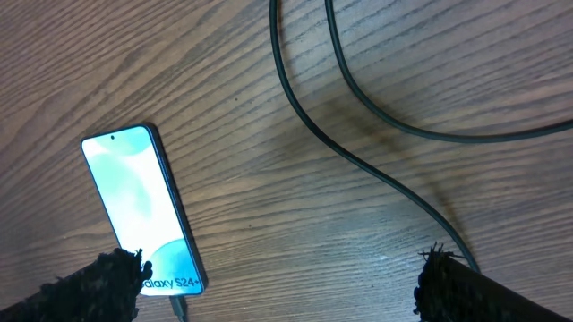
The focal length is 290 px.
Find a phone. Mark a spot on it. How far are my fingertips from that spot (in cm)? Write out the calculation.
Where the fingertips would meet: pixel (283, 266), depth ~ 9.5 cm
Phone: pixel (124, 155), depth ~ 24.0 cm
Ahead = object depth - fingertip depth = 24.0 - 9.5 = 14.5 cm
Right of the fingertips ~ -13.2 cm
Down from the fingertips ~ -3.8 cm
Straight-line distance = sqrt(ahead**2 + right**2 + down**2) = sqrt(14.5**2 + (-13.2)**2 + (-3.8)**2) = 20.0 cm
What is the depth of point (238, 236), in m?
0.25
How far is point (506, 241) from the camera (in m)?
0.20
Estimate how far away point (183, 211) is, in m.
0.25
